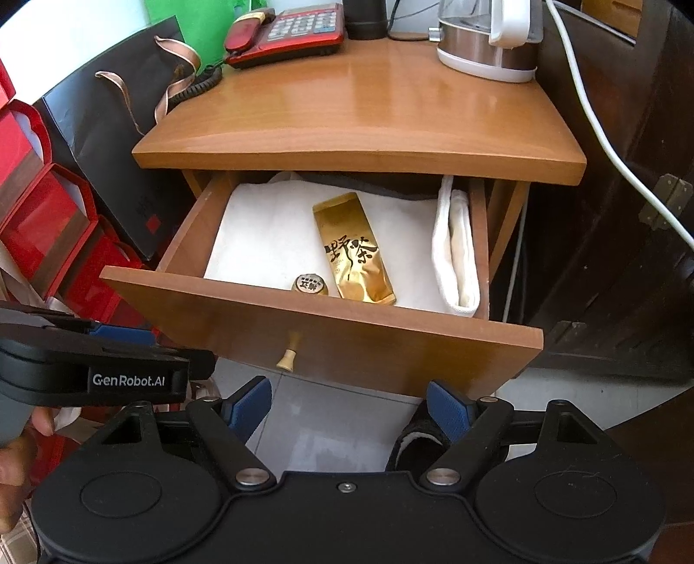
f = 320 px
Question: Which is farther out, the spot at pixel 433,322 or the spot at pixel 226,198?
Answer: The spot at pixel 226,198.

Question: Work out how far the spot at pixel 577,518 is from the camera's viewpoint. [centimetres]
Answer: About 3.6 cm.

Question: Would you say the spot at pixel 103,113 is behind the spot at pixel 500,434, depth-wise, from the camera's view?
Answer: Yes.

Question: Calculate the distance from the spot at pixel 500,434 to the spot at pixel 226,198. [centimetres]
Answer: About 39.2 cm.

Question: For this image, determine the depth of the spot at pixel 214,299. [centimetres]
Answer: About 21.4 cm.

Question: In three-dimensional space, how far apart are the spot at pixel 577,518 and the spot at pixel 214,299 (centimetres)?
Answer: About 22.5 cm.

